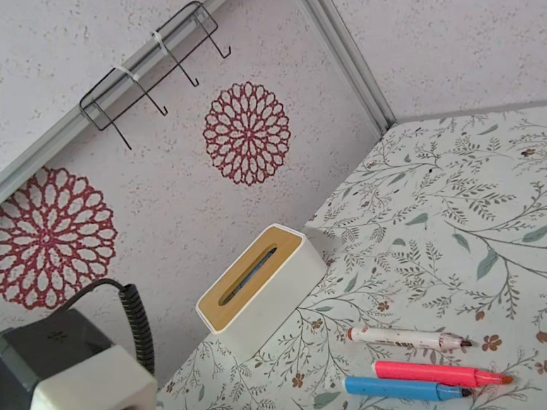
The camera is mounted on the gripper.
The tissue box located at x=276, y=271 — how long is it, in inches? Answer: 6.9 in
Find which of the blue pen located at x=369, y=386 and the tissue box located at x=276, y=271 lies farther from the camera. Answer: The tissue box
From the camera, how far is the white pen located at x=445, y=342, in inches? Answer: 15.3 in
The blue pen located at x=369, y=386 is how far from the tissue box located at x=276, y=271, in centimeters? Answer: 20.2 cm
